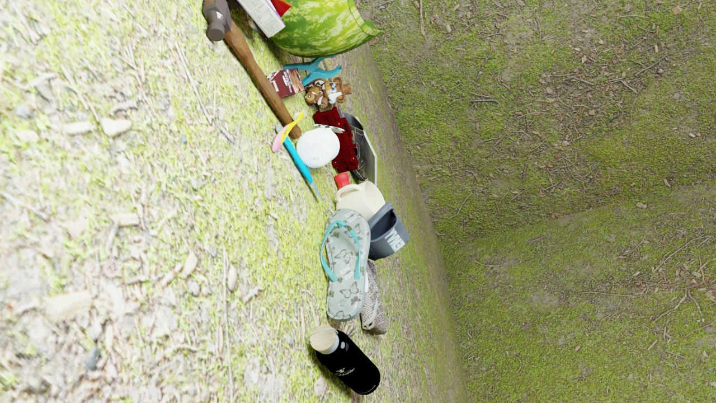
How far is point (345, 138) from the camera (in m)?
1.264
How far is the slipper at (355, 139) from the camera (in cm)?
148.5
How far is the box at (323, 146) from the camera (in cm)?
110.7
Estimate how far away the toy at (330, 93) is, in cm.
125.8
